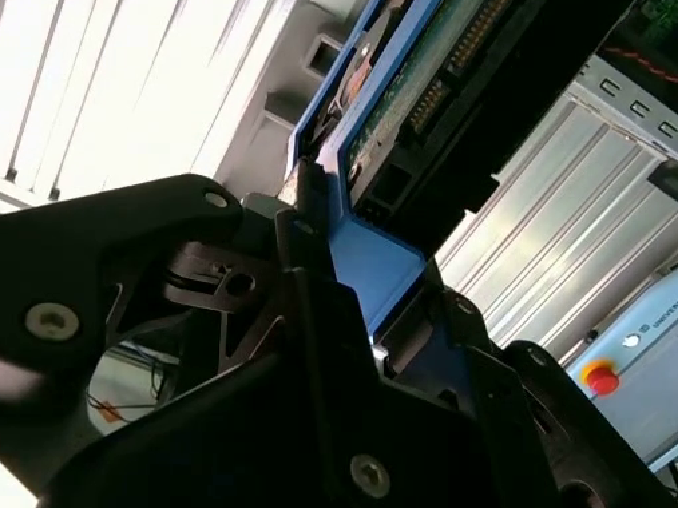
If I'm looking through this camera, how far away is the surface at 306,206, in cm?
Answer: Around 13.2 centimeters
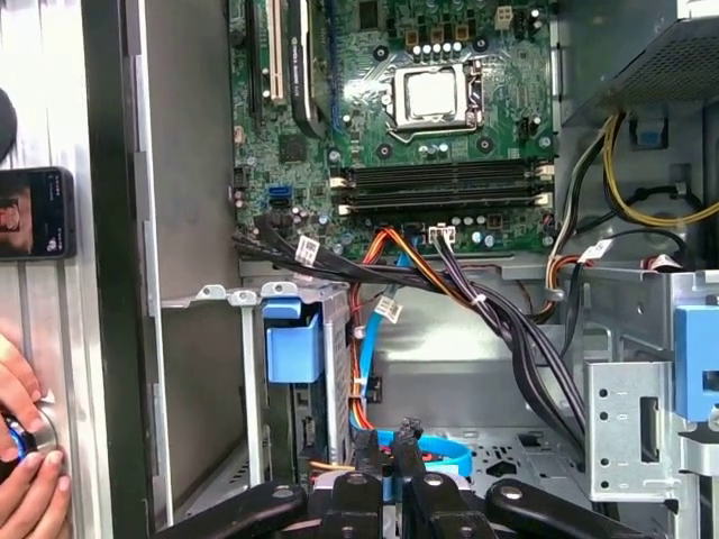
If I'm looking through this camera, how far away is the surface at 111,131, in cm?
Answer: Around 19.9 centimeters
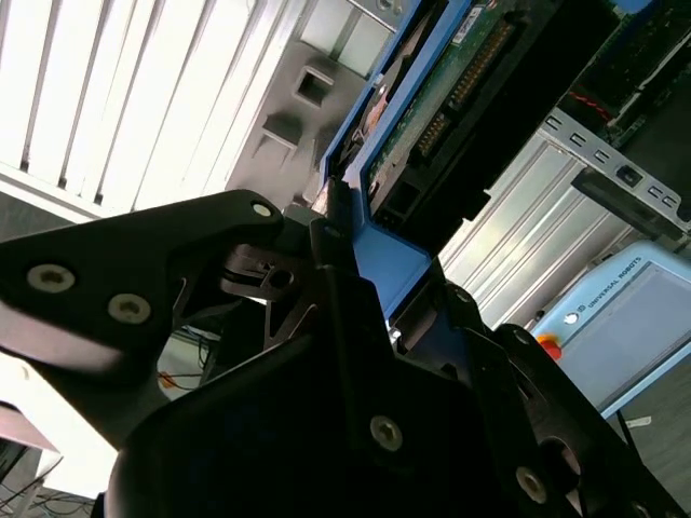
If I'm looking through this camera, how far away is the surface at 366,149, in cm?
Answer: Around 16.7 centimeters
